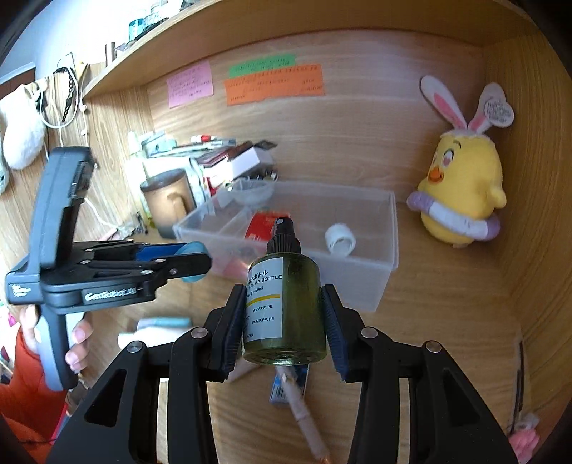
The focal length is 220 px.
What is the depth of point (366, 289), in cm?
19.6
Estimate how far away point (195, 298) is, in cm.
26.0
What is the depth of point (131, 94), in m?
0.382
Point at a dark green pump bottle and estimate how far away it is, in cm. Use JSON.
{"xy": [285, 332], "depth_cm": 8.4}
